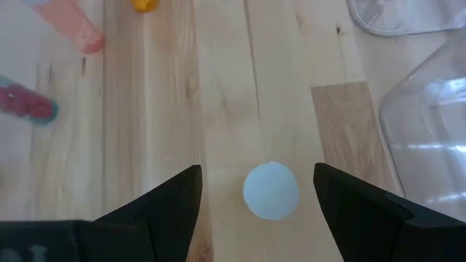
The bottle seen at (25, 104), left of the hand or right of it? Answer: For the bottle seen at (25, 104), it's left.
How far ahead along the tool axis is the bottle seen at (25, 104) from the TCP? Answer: Roughly 58 mm ahead of the tips.
